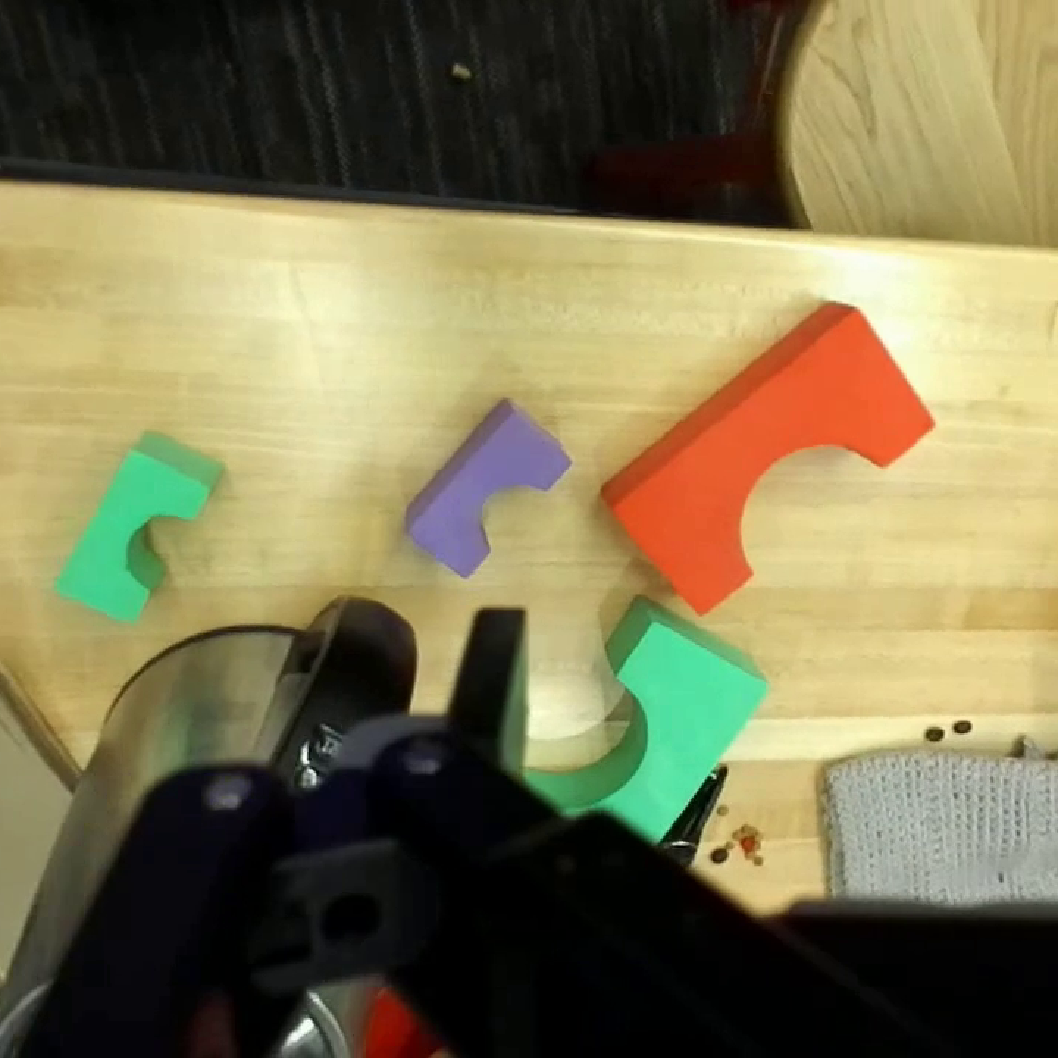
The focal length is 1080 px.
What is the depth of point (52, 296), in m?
0.475
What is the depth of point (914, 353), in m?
0.563
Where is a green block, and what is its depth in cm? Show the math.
Pixel: (163, 482)
Edges: (93, 608), (184, 445)
Size in pixels = √((184 - 93)² + (608 - 445)²) = 187 px
Physical size ≈ 8.2 cm
Depth = focal length · physical size / size in pixels = 1080 · 8.2 / 187 = 47.4 cm
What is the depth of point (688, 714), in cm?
55.5
